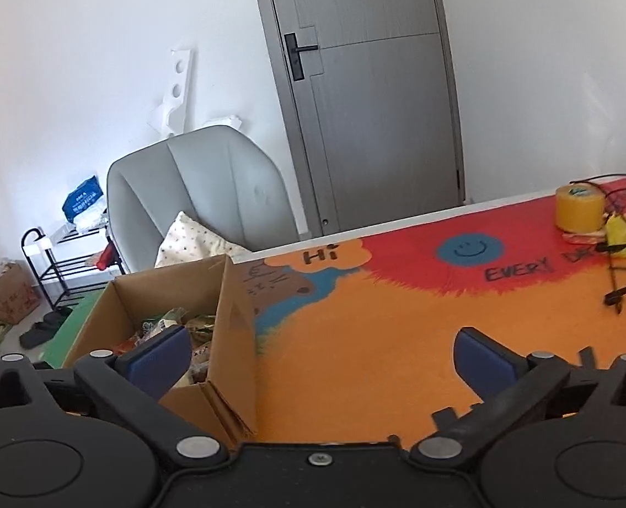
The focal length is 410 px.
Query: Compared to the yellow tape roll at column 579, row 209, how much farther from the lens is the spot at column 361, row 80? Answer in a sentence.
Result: The spot at column 361, row 80 is farther from the camera than the yellow tape roll at column 579, row 209 by 1.36 m.
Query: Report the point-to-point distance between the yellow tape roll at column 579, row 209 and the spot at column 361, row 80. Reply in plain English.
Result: Straight-line distance, the yellow tape roll at column 579, row 209 to the spot at column 361, row 80: 1.57 m.
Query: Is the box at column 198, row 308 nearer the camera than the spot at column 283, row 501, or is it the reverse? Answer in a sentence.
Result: Of the spot at column 283, row 501 and the box at column 198, row 308, the one nearer the lens is the spot at column 283, row 501.
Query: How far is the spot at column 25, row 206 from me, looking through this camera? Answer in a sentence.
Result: The distance from the camera to the spot at column 25, row 206 is 2.04 m.
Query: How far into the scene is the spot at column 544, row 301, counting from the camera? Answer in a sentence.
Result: Looking through the camera, the spot at column 544, row 301 is about 0.41 m away.
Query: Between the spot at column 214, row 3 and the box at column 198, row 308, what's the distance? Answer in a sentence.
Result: The straight-line distance between the spot at column 214, row 3 and the box at column 198, row 308 is 1.73 m.
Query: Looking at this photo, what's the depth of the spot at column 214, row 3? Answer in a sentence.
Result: In this image, the depth of the spot at column 214, row 3 is roughly 1.64 m.
